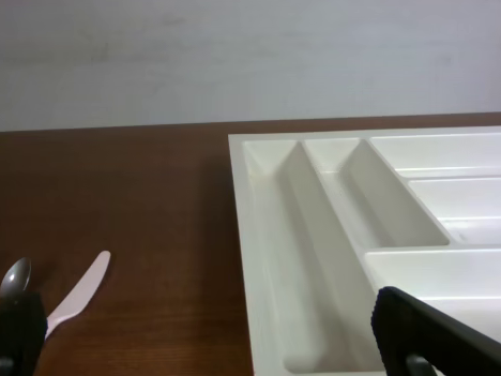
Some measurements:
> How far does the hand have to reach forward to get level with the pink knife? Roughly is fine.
160 millimetres along the approach axis.
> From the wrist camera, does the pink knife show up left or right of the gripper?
I'm going with left.
